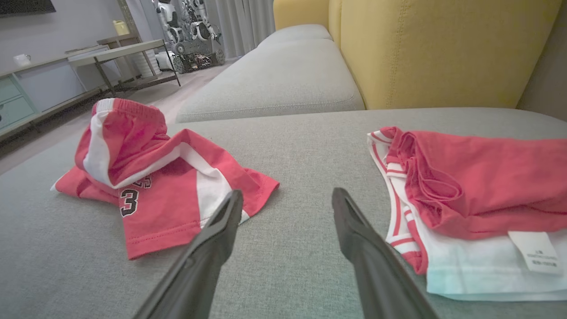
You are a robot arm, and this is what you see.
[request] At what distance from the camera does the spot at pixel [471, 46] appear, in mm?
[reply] About 422mm.
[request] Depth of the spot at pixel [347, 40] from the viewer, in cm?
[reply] Roughly 100.1cm from the viewpoint.
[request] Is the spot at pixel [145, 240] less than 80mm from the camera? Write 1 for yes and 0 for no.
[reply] 0
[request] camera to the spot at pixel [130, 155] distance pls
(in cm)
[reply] 23.9cm, roughly.
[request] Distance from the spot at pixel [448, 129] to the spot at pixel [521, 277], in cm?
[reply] roughly 22.7cm
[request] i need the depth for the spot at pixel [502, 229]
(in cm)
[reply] About 15.2cm from the camera.
